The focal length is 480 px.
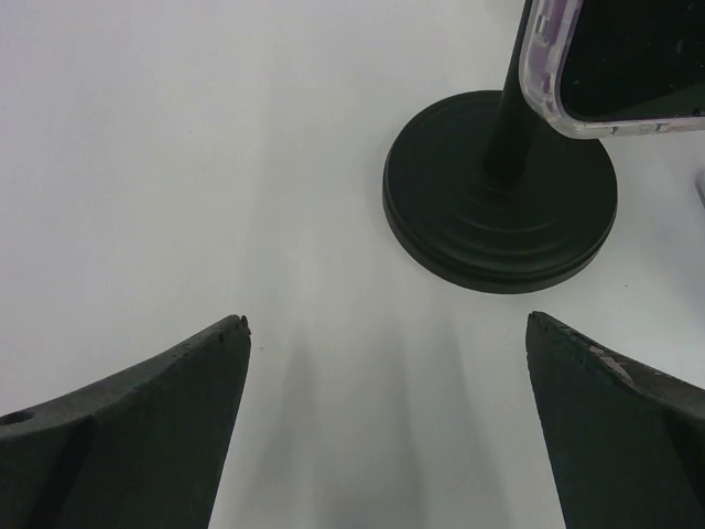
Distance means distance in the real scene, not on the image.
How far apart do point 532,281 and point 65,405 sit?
0.570 ft

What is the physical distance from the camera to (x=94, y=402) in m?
0.086

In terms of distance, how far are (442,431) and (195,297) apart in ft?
0.400

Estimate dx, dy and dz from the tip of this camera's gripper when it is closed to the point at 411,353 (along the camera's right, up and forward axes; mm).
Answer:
(14, -18, 49)

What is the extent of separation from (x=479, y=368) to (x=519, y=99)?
109 millimetres

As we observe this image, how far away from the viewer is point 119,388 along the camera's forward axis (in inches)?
3.65

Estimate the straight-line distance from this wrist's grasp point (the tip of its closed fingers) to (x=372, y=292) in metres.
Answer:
0.064

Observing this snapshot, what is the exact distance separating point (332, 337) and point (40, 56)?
0.261m

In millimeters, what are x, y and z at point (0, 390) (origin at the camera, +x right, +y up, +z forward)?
(-144, -52, 207)

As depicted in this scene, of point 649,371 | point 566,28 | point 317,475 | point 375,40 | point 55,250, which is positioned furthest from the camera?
point 375,40

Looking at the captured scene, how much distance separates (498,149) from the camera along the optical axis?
20.7cm

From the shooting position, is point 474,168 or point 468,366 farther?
point 474,168

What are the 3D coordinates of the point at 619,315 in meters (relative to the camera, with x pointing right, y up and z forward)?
(0.116, -0.022, 0.197)

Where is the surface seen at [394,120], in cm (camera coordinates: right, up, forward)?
(2.4, 7.9, 26.0)

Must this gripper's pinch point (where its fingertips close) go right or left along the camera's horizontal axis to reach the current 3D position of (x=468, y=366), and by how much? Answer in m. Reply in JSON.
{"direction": "right", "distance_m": 0.037}

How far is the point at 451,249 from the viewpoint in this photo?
0.207m

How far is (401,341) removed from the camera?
20.1 centimetres

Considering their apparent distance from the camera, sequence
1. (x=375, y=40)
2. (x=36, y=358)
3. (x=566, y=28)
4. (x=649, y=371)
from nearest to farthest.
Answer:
(x=649, y=371), (x=566, y=28), (x=36, y=358), (x=375, y=40)

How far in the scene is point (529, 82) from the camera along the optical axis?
0.132 meters

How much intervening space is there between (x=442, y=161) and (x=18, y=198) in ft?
0.703

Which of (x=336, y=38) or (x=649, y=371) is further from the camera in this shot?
(x=336, y=38)

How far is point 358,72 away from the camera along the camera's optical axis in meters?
0.279

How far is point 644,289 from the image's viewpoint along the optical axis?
0.201 m

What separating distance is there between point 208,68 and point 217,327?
213mm

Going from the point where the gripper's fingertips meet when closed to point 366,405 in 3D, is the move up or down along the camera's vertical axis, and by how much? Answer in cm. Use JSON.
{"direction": "down", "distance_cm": 3.7}

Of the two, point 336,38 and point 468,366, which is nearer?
point 468,366

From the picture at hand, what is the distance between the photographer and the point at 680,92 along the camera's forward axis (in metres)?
0.134
